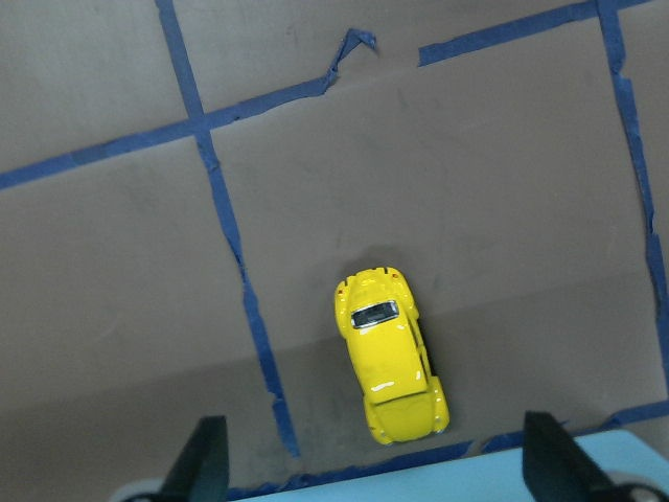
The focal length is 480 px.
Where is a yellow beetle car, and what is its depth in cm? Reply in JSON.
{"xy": [374, 307], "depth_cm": 27.0}
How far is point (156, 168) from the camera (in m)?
0.299
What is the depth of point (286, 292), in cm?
30.3
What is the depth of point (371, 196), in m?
0.290
